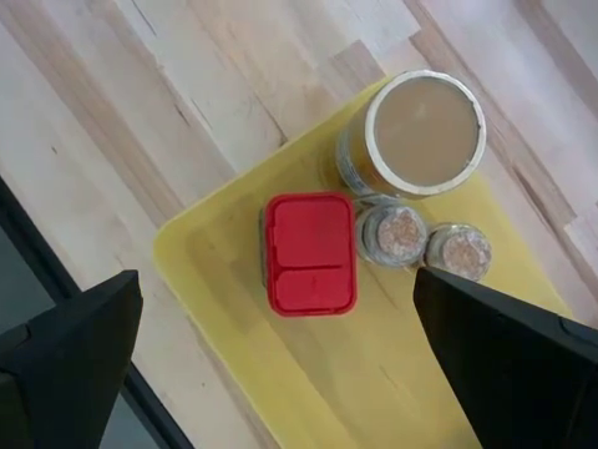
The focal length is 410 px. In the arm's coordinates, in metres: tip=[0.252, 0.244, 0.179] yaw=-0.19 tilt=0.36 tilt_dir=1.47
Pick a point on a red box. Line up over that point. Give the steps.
Red box: at (312, 253)
Spot straight below the gripper: (277, 257)
Offset right in the image: about 0.019 m
Offset up in the image: about 0.002 m
Image right, in the arm's axes = (cos(yaw), sin(yaw)) = (cos(-0.19), sin(-0.19)) = (0.982, -0.189)
Image up, in the arm's axes = (-sin(yaw), cos(yaw)) = (0.189, 0.982)
Move = offset right * image right + offset up * image up = 0.019 * (0.982, -0.189) + 0.002 * (0.189, 0.982) = (0.019, -0.002) m
New position = tip + move = (0.252, 0.244) + (0.019, -0.002) = (0.271, 0.242) m
Length of the move = sqrt(0.019^2 + (-0.002)^2) = 0.019 m
Lined up before moving (within 0.02 m)? 0.019 < 0.02, so yes
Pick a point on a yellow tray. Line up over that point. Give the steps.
Yellow tray: at (229, 251)
Spot straight below the gripper: (277, 257)
Offset right in the image: about -0.032 m
Offset up in the image: about -0.003 m
Image right, in the arm's axes = (cos(yaw), sin(yaw)) = (cos(-0.19), sin(-0.19)) = (0.982, -0.189)
Image up, in the arm's axes = (-sin(yaw), cos(yaw)) = (0.189, 0.982)
Move = offset right * image right + offset up * image up = -0.032 * (0.982, -0.189) + (-0.003) * (0.189, 0.982) = (-0.032, 0.003) m
New position = tip + move = (0.252, 0.244) + (-0.032, 0.003) = (0.220, 0.247) m
Length of the move = sqrt((-0.032)^2 + 0.003^2) = 0.032 m
Lined up before moving (within 0.02 m)? 0.032 >= 0.02, so no
